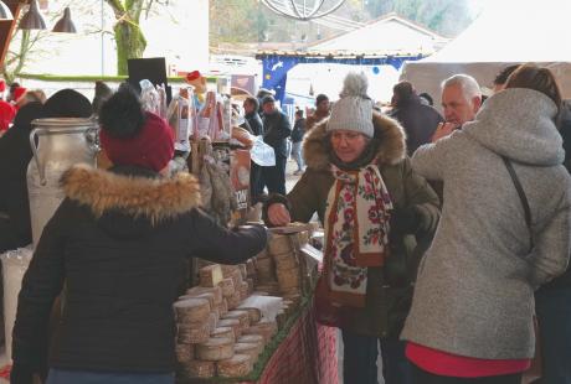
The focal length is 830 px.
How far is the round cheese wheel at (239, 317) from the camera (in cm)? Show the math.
Opposite edges: (227, 312), (249, 326)
Physical size ≈ 10.1 cm
Apparent size = √((249 − 227)² + (326 − 312)²) = 26 px
Distance from the camera = focal length × physical size / apparent size = 830 × 10.1 / 26 = 322.4 cm
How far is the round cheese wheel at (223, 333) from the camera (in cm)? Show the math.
Opposite edges: (211, 333), (235, 337)
Physical size ≈ 8.7 cm
Apparent size = √((235 − 211)² + (337 − 333)²) = 24 px
Distance from the camera = focal length × physical size / apparent size = 830 × 8.7 / 24 = 300.9 cm
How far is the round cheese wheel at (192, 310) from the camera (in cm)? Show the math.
Opposite edges: (174, 310), (211, 310)
Physical size ≈ 12.3 cm
Apparent size = 211 − 174 = 37 px
Distance from the camera = focal length × physical size / apparent size = 830 × 12.3 / 37 = 275.9 cm
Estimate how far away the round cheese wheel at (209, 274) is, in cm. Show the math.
Opposite edges: (198, 276), (223, 276)
Physical size ≈ 9.1 cm
Apparent size = 223 − 198 = 25 px
Distance from the camera = focal length × physical size / apparent size = 830 × 9.1 / 25 = 302.1 cm
